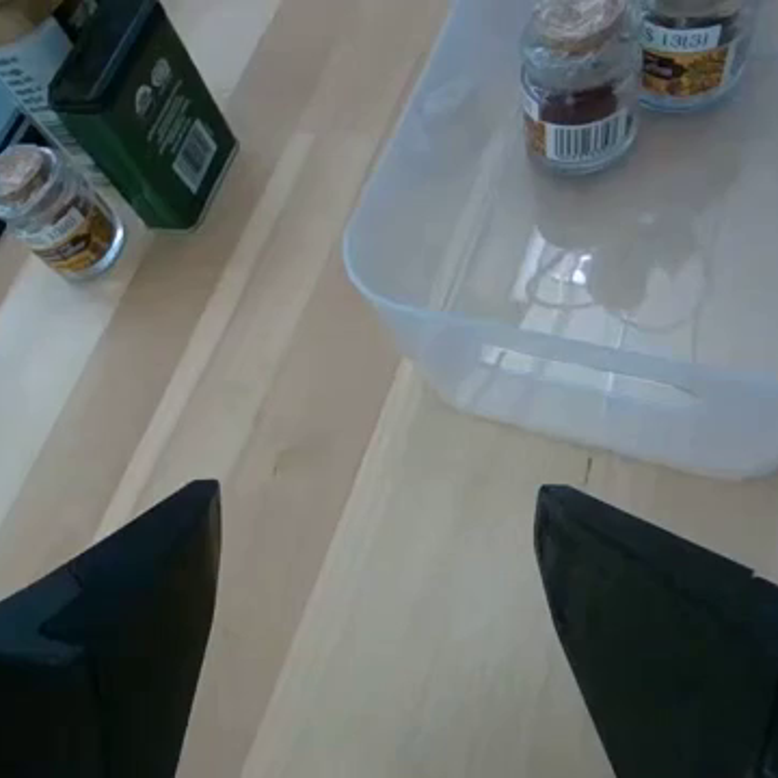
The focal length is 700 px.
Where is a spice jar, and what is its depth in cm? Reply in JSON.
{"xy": [582, 55], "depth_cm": 22.9}
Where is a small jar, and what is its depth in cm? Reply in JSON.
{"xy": [696, 31], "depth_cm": 23.9}
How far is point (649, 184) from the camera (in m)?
0.265
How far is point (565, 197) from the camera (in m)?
0.275
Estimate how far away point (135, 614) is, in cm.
6.9
